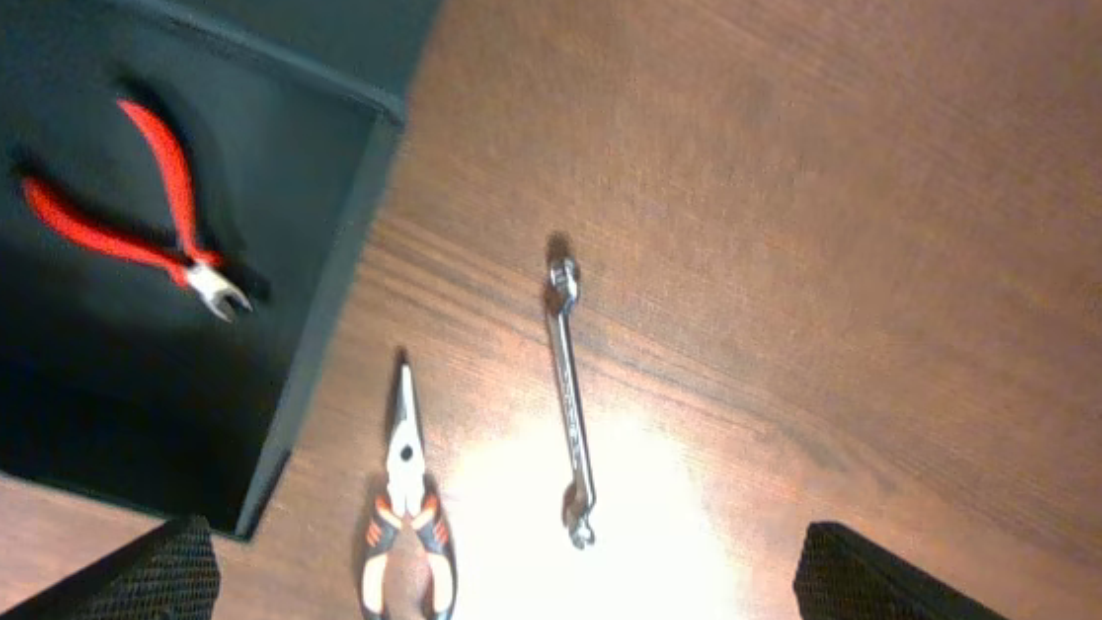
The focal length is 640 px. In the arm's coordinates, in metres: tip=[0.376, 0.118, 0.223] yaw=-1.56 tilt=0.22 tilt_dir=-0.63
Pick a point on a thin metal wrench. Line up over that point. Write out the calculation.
Thin metal wrench: at (565, 291)
Where the gripper would land: (447, 271)
Gap right in the picture ≈ 0.060 m
Gap up in the picture ≈ -0.011 m
Picture right, in the arm's axes = (cos(yaw), sin(yaw)) = (cos(-1.56), sin(-1.56)) = (0.011, -1.000)
Picture up, in the arm's axes = (-sin(yaw), cos(yaw)) = (1.000, 0.011)
Move = gap right * picture right + gap up * picture up = 0.060 * (0.011, -1.000) + (-0.011) * (1.000, 0.011) = (-0.010, -0.060) m
Target = tip + move = (0.376, 0.118) + (-0.010, -0.060) = (0.366, 0.058) m
Length of the move = sqrt((-0.010)^2 + (-0.060)^2) = 0.061 m
Lined up to begin with (within 0.02 m)? 0.061 >= 0.02, so no
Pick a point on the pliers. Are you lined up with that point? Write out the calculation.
Pliers: at (192, 273)
Where the gripper would land: (447, 271)
Gap right in the picture ≈ -0.117 m
Gap up in the picture ≈ 0.003 m
Picture right, in the arm's axes = (cos(yaw), sin(yaw)) = (cos(-1.56), sin(-1.56)) = (0.011, -1.000)
Picture up, in the arm's axes = (-sin(yaw), cos(yaw)) = (1.000, 0.011)
Move = gap right * picture right + gap up * picture up = -0.117 * (0.011, -1.000) + 0.003 * (1.000, 0.011) = (0.002, 0.117) m
Target = tip + move = (0.376, 0.118) + (0.002, 0.117) = (0.378, 0.235) m
Length of the move = sqrt(0.002^2 + 0.117^2) = 0.117 m
Lined up (within 0.02 m)? 0.117 >= 0.02, so no
